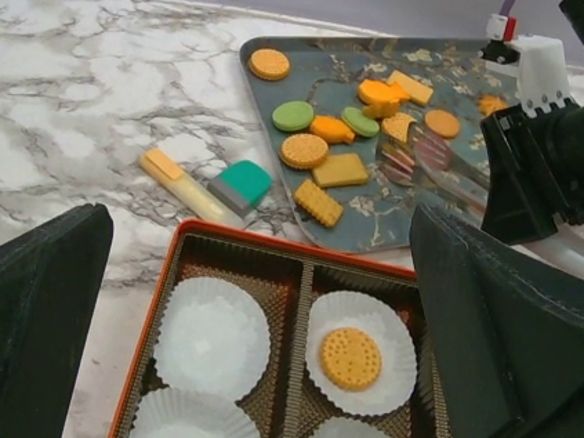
1. Of the round orange cookie located at <351, 361> and the yellow highlighter, which has the smaller depth?
the round orange cookie
2. Tell me how wide the round orange cookie located at <351, 361> is.
around 0.049 m
